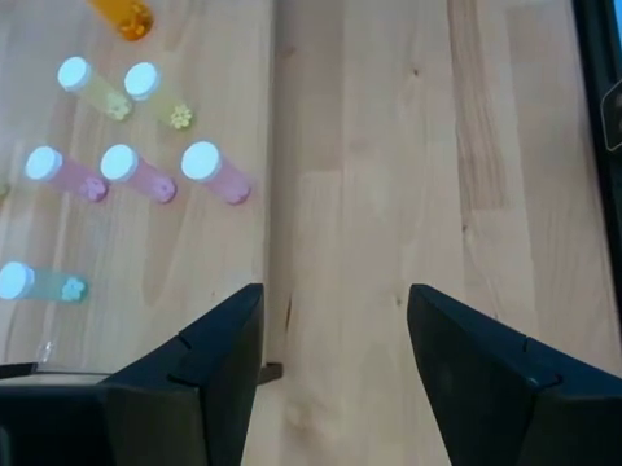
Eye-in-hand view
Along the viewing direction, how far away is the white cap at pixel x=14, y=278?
approximately 11.4 in
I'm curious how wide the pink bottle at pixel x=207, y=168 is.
approximately 0.9 in
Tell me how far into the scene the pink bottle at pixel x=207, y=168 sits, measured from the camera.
approximately 10.7 in
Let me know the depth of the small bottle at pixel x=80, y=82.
approximately 12.7 in
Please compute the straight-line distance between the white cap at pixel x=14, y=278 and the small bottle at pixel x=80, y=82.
approximately 6.1 in
